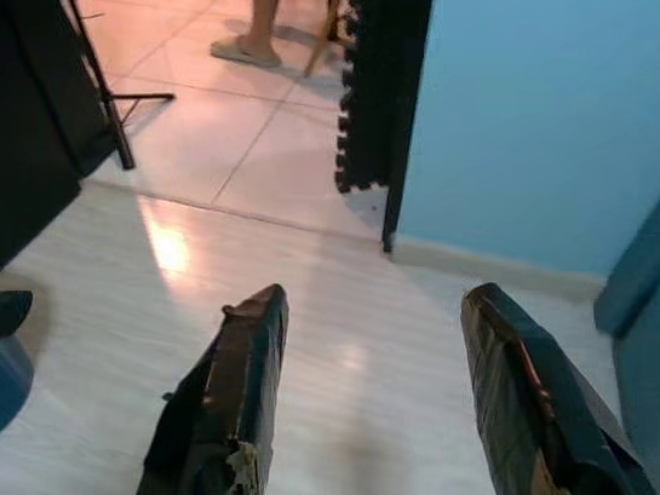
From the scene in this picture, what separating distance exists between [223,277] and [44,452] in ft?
1.367

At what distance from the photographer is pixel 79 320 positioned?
0.909m

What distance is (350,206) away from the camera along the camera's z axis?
1.137 m

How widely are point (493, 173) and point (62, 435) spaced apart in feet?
2.757

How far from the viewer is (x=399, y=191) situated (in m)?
0.913

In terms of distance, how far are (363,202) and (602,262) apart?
503 mm

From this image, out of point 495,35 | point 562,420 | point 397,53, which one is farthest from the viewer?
point 397,53

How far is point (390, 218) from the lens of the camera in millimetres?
970

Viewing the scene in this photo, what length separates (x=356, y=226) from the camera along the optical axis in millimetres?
1092

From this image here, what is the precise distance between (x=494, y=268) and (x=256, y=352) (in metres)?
0.956

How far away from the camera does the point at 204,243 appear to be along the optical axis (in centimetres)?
104.4

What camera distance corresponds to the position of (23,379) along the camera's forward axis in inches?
32.19

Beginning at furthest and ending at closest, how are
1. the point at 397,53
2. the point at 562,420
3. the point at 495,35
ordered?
the point at 397,53, the point at 495,35, the point at 562,420

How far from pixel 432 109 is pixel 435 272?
1.162ft

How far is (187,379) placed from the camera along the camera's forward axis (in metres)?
0.072

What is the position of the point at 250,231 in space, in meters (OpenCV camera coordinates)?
(-0.174, -0.033, 1.071)

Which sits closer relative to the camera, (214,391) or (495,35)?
(214,391)

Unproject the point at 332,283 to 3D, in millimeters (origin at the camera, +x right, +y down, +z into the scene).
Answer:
(4, 73, 983)

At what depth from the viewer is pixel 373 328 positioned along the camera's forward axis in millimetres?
918

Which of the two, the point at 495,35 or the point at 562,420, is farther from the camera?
the point at 495,35

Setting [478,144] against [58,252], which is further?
[58,252]

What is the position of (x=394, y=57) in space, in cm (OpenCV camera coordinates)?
(11.3, -33.5, 86.8)

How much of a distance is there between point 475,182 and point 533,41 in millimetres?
249
